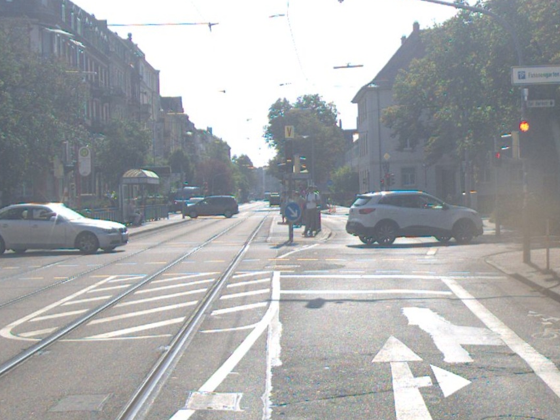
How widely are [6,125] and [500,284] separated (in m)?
51.3

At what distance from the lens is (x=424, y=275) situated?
2041 centimetres

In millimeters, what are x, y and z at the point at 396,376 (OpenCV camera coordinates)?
(1009, 1375, 9124)

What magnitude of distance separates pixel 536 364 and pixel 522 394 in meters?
1.59

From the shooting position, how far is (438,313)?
46.4 ft

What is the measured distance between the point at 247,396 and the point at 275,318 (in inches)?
205

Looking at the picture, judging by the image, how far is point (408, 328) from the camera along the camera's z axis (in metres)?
12.6

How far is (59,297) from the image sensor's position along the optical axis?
57.7 ft

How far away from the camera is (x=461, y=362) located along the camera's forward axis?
9947 mm

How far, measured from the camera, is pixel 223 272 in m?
22.0

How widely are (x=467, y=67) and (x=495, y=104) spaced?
4.93m

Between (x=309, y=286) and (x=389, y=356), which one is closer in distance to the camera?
(x=389, y=356)

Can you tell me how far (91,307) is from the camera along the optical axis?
15673 mm

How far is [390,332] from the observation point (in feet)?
39.9

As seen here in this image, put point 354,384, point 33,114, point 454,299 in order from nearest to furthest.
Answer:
point 354,384 → point 454,299 → point 33,114

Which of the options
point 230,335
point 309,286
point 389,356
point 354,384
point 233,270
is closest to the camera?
point 354,384

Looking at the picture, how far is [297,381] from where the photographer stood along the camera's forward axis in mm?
9193

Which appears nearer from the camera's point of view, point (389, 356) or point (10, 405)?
point (10, 405)

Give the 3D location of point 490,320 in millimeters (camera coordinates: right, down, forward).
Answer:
(2705, 1361, 13456)

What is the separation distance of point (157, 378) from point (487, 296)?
8324 millimetres

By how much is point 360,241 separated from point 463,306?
1862 centimetres

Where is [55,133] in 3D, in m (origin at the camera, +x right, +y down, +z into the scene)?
(-15.01, -4.97, 73.70)

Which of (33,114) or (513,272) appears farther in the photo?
(33,114)
